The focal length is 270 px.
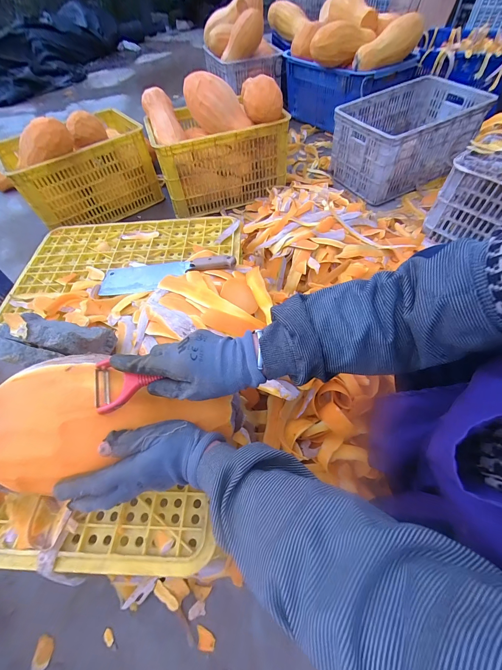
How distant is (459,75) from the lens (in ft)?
5.702

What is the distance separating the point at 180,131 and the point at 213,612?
4.919 ft

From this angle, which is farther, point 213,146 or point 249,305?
point 213,146

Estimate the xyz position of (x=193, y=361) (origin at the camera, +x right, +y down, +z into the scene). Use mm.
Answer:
(-60, 28, 284)

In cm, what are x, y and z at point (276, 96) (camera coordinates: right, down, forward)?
(9.7, -91.1, 105.2)

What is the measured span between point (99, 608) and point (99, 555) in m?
0.331

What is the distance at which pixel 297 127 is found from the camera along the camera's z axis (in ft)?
6.099

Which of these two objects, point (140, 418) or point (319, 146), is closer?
point (140, 418)

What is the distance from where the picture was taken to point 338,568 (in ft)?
0.583

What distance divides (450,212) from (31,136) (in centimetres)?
147.9

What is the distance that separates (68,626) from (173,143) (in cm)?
139.1

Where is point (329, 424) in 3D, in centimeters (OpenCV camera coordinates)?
(14.8, 16.9, 51.8)

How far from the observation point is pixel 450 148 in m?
1.215

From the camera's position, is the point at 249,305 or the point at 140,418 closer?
the point at 140,418

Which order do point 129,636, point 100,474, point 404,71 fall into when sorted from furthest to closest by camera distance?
point 404,71 → point 129,636 → point 100,474

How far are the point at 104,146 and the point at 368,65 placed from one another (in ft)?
5.272

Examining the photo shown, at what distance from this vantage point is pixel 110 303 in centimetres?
56.6

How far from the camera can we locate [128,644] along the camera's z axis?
495 millimetres

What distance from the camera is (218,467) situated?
268 millimetres

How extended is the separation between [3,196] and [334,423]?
209.5 centimetres

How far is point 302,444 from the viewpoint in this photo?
53.5cm

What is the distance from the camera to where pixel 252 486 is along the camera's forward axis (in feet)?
0.791

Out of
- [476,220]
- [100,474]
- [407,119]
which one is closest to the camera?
[100,474]
